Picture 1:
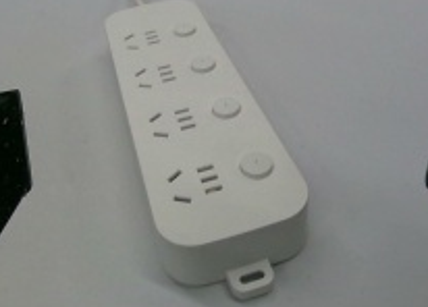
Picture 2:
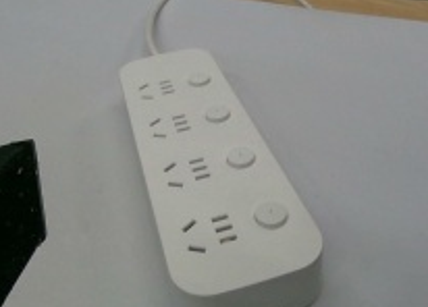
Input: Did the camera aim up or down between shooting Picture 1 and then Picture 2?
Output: up
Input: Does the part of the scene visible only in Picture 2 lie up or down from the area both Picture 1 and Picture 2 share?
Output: up
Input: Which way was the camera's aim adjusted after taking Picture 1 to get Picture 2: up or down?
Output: up
